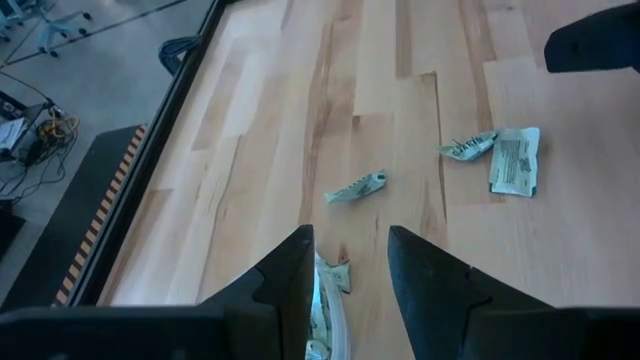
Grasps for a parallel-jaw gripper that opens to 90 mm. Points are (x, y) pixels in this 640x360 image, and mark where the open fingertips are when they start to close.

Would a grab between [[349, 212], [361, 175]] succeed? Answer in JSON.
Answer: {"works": true}

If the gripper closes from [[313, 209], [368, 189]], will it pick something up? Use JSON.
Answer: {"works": false, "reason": "finger_hits_object"}

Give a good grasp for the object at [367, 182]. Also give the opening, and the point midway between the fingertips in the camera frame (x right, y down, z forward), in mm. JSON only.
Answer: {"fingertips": [[352, 179], [367, 206]], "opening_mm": 33, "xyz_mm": [33, 8, 290]}

